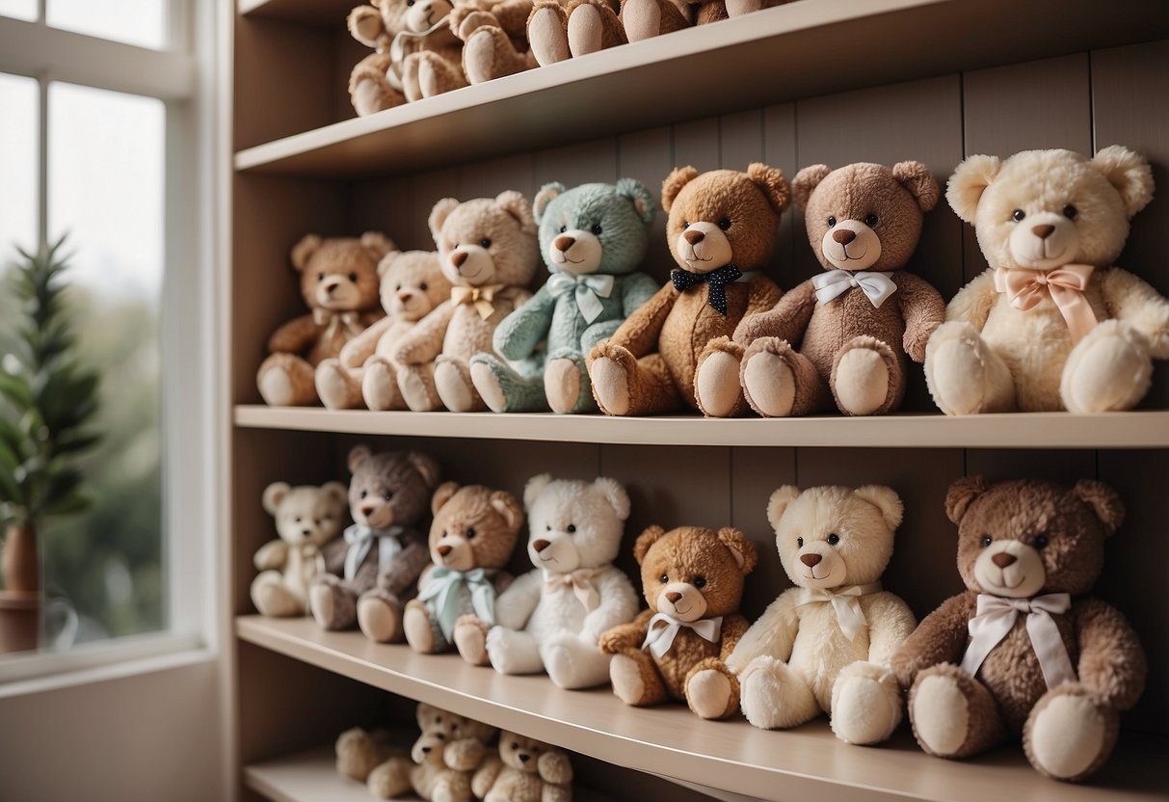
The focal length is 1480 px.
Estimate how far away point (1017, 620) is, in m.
1.505
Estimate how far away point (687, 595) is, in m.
1.685
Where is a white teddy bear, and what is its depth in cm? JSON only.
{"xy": [828, 616], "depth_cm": 162.9}
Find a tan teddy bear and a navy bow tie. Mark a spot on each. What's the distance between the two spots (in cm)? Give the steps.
Tan teddy bear: pixel (696, 295), depth: about 171.7 cm
Navy bow tie: pixel (711, 280), depth: about 169.2 cm
Difference in the image plane: about 2.2 cm
Depth difference = 171.7 - 169.2 = 2.5 cm
Total distance = sqrt(difference in the image plane^2 + depth difference^2) = sqrt(2.2^2 + 2.5^2) = 3.3 cm
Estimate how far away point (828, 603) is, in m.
1.642
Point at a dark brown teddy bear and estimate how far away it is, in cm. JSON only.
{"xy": [1025, 630], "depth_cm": 149.4}
